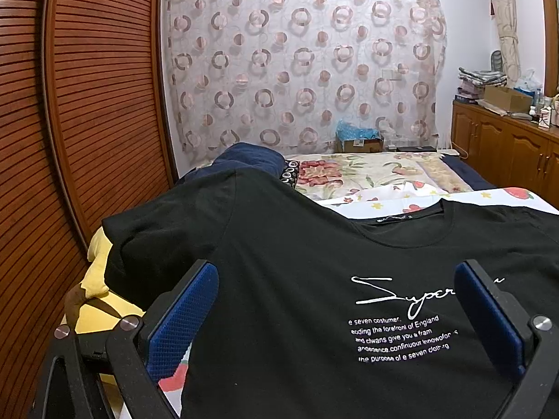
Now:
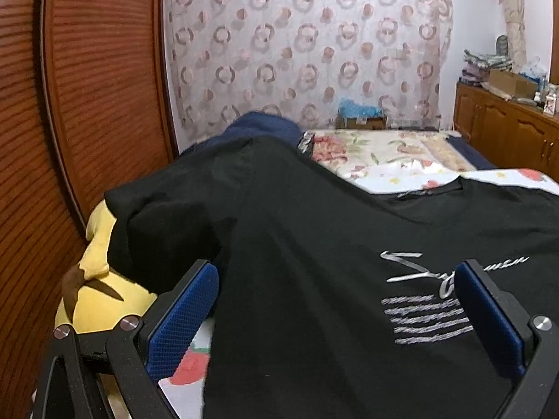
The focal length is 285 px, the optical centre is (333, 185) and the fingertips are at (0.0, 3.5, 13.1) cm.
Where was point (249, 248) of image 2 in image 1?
[227, 272]
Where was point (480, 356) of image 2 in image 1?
[446, 372]
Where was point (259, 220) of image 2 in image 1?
[237, 246]
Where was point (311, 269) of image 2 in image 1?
[280, 292]
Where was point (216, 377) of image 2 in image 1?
[193, 383]
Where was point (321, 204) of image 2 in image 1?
[296, 231]
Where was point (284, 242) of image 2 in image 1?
[257, 267]
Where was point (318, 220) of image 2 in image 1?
[290, 247]
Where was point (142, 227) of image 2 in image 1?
[134, 252]
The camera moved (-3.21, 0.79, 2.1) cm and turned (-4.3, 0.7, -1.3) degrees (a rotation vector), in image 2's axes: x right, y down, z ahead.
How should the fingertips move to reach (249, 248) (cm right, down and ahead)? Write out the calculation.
In image 1: (227, 272)
Lens distortion: too large to triangulate
Estimated depth ≈ 20.3 cm
Right of the camera ≈ -6.3 cm
Down from the camera ≈ 4.7 cm
Offset = (right, down, depth) − fingertips = (-6.3, 4.7, 20.3) − (0.0, 3.5, 13.1) = (-6.3, 1.2, 7.2) cm
Between the fingers? no
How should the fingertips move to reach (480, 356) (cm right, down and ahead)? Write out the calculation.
In image 1: (446, 372)
Lens distortion: too large to triangulate
Estimated depth ≈ 17.8 cm
Right of the camera ≈ 12.1 cm
Down from the camera ≈ 14.0 cm
Offset = (right, down, depth) − fingertips = (12.1, 14.0, 17.8) − (0.0, 3.5, 13.1) = (12.1, 10.5, 4.7) cm
Between the fingers? no
